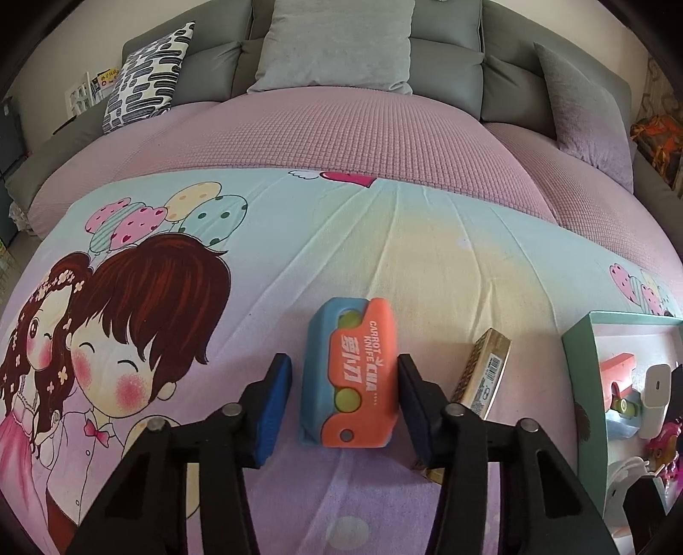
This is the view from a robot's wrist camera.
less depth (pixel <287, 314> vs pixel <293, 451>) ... pixel <293, 451>
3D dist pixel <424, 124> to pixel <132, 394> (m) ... 0.482
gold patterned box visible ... true
